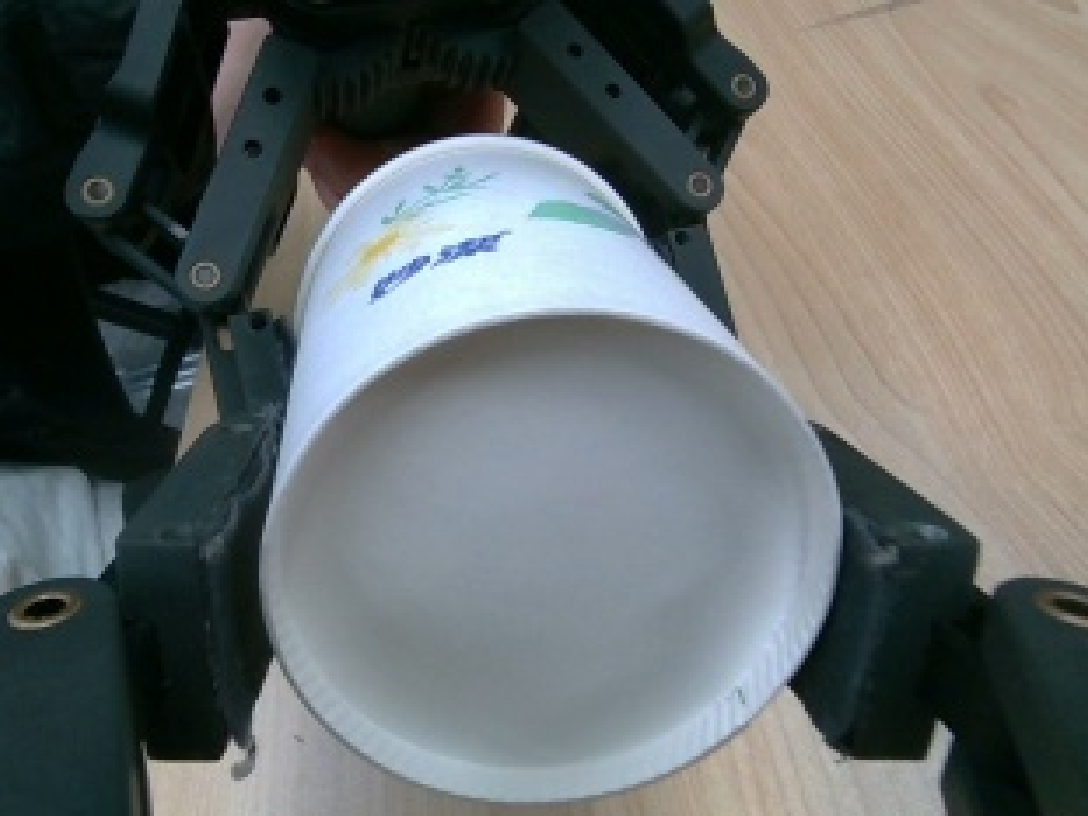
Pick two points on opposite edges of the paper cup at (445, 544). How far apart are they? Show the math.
Actual span ≈ 5.0 cm
Edges: (292, 675), (711, 320)
Span in the image = √((711 - 292)² + (675 - 320)²) = 549 px
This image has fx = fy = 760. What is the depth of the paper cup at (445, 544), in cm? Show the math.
Depth = focal length · actual span / span in the image = 760 · 5.0 / 549 = 6.9 cm
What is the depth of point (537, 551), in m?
0.070
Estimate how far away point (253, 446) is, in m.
0.084
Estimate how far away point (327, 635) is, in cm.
7.2
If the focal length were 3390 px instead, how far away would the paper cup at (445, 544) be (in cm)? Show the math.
Depth = focal length · actual span / span in the image = 3390 · 5.0 / 549 = 30.9 cm
